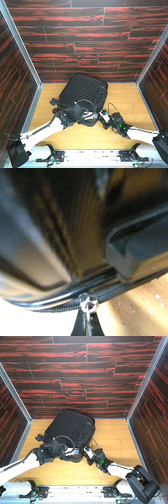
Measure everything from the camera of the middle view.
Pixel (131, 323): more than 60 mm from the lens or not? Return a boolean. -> true
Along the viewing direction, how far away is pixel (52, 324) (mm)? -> about 148 mm
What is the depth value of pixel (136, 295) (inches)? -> about 6.3 in
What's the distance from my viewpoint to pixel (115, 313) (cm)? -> about 14.9 cm
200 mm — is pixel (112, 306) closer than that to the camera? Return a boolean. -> true
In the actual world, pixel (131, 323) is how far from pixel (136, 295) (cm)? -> about 4.0 cm
